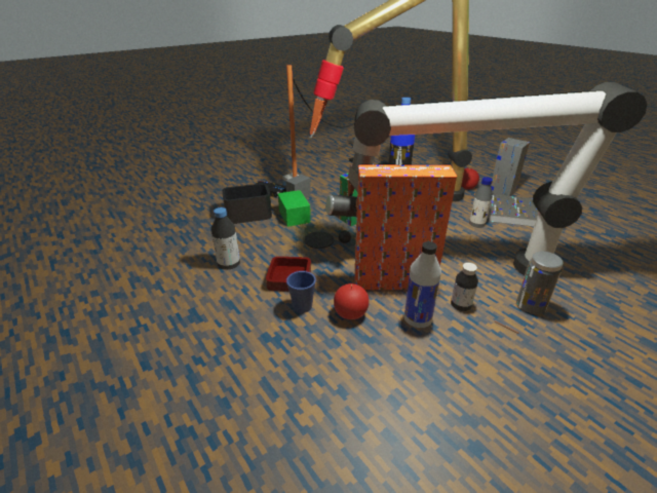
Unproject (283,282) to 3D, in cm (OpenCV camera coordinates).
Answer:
(-11.2, 9.2, 102.2)

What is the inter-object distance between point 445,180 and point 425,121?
0.476 feet

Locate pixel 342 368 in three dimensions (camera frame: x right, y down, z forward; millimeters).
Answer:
(28, 250, 835)

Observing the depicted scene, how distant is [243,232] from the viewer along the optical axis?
1278 mm

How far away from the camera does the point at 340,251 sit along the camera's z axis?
3.905ft

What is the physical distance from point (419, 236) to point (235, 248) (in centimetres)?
48.7

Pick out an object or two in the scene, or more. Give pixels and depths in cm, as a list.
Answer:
- bottle [481, 203]: 125.1 cm
- block [299, 185]: 142.2 cm
- bin [247, 205]: 130.1 cm
- jar [539, 282]: 91.2 cm

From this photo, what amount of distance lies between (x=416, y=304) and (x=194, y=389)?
1.609 feet

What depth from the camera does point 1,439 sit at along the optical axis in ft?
2.326

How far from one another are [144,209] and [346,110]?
56.86 inches

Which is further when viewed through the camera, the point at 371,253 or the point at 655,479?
the point at 371,253

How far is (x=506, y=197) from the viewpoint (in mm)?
1413

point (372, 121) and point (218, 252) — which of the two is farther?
point (218, 252)

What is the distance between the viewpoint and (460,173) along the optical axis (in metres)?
1.402

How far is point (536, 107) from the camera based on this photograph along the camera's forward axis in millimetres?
868

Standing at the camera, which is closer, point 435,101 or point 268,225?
point 268,225

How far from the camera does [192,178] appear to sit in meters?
1.625

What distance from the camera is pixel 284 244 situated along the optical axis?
1.219m
